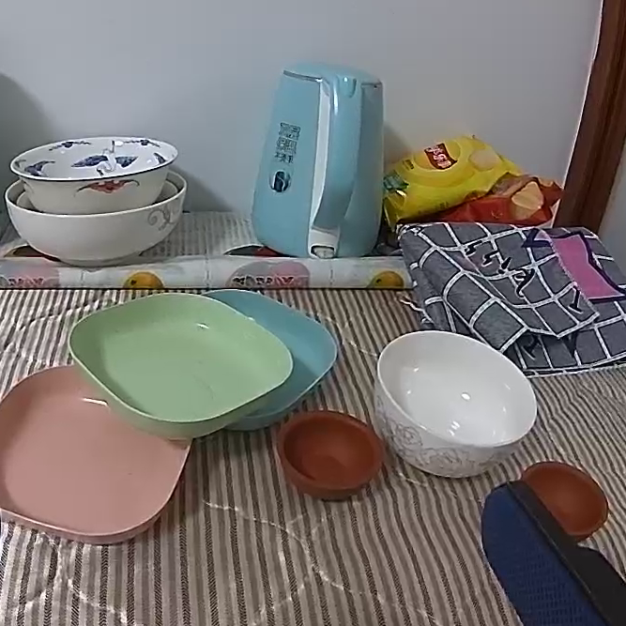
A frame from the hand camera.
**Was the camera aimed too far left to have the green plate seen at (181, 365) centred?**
no

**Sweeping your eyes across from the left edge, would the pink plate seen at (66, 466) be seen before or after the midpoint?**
before

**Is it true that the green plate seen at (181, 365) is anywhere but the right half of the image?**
yes

